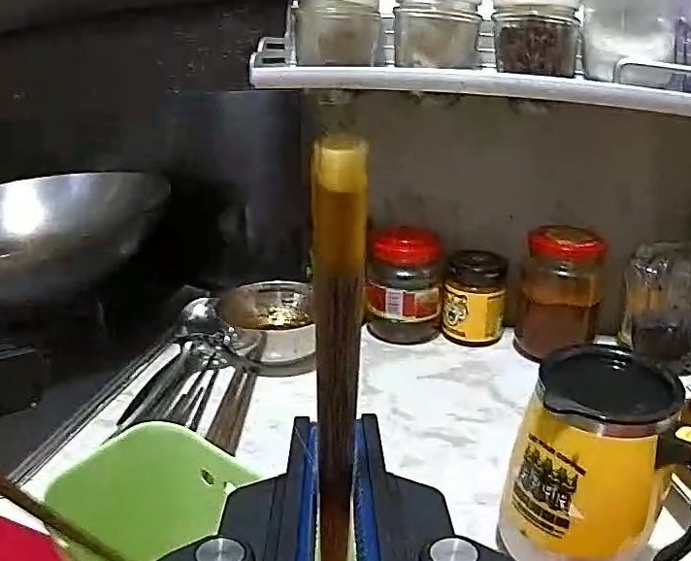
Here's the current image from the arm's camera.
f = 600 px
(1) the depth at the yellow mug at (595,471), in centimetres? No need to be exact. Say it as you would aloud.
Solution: twenty-nine centimetres
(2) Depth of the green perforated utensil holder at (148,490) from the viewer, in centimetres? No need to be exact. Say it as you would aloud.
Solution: twenty-seven centimetres
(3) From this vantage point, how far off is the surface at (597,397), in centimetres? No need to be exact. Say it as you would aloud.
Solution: thirty centimetres
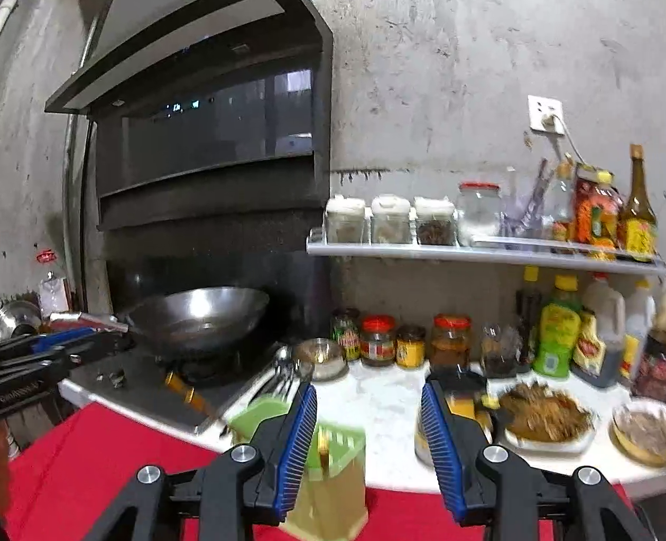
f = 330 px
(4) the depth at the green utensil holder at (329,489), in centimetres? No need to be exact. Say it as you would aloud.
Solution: twenty-five centimetres
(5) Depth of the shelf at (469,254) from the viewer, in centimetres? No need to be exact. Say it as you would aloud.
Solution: fifty-seven centimetres
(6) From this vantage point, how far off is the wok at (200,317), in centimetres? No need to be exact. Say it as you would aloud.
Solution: eighty-four centimetres
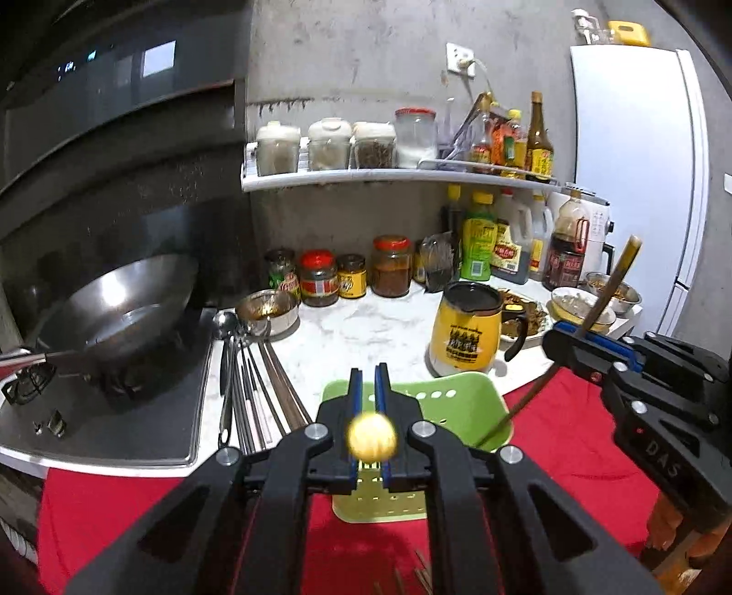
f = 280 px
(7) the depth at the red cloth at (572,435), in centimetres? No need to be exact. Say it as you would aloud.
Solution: twenty-eight centimetres
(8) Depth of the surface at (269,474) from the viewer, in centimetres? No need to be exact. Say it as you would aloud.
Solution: six centimetres
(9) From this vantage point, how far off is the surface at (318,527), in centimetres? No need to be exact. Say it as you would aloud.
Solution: twenty-two centimetres
